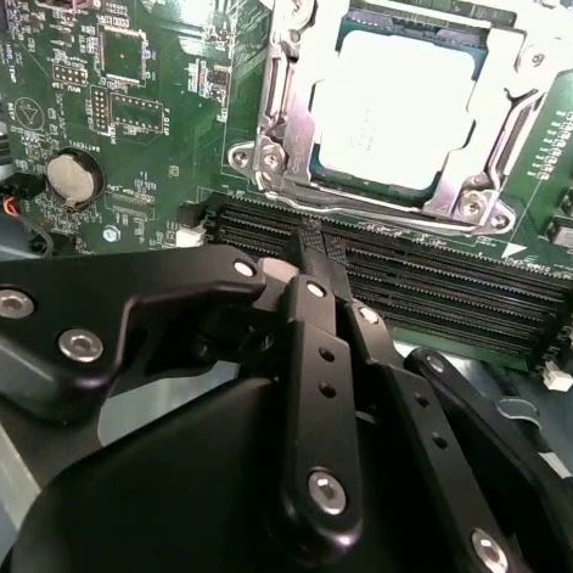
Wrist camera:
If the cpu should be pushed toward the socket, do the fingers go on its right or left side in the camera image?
Right.
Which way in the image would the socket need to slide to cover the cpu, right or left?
Right.
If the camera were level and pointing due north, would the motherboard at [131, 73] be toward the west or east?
West.
